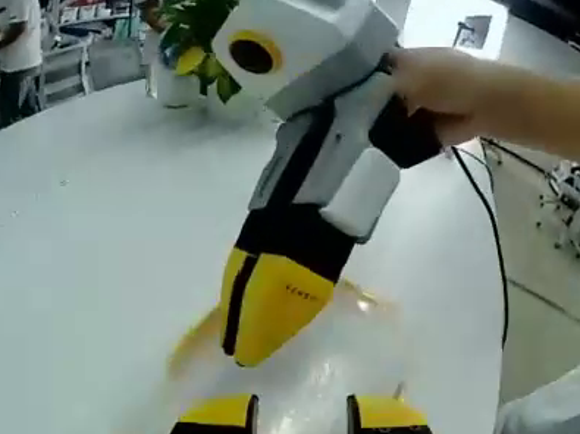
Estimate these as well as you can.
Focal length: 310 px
Please give distance of the potted green plant at [200, 21] from the yellow latch at [193, 333]. In mm, please.
509mm

Please report the distance between the lens and the yellow latch at [193, 333]. In mm, please.
227mm

How far away from the viewer does the spot at [93, 314] sit, in mm?
222mm

Compared with the spot at [307, 12], is the potted green plant at [200, 21] farther from the camera?
yes

Nearer to camera: the spot at [212, 425], or the spot at [244, 50]?
the spot at [212, 425]

Guess how far the spot at [438, 118] is from the lens. In mm, please.
155mm

Quick one: depth of the spot at [207, 69], in mm?
492mm

